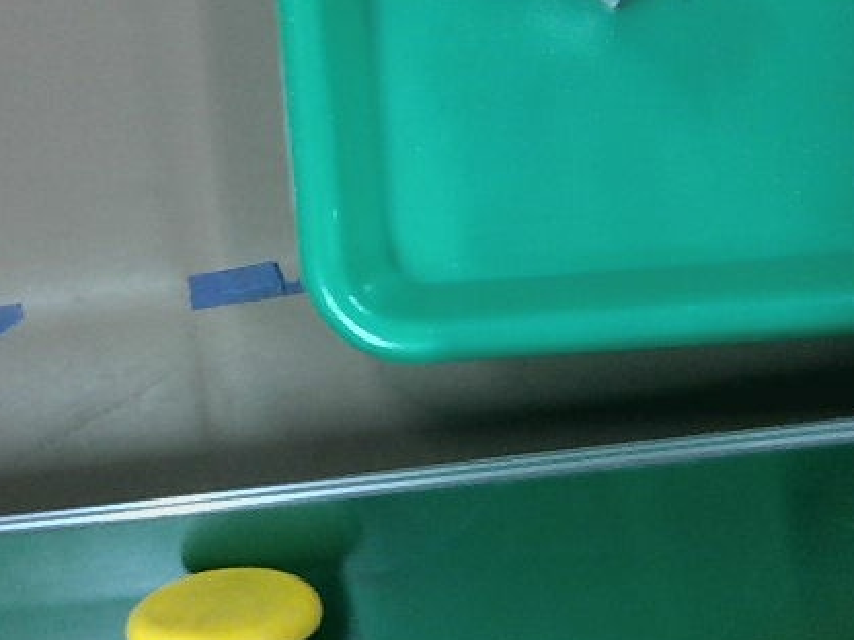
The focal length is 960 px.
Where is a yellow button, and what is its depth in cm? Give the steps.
Pixel: (216, 620)
Edges: (130, 620), (319, 620)
Apparent span = 319 − 130 = 189 px
Real span ≈ 3.9 cm
Distance = focal length × real span / apparent span = 960 × 3.9 / 189 = 19.8 cm
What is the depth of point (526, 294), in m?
0.253
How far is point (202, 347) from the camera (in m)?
0.276
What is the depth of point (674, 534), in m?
0.202
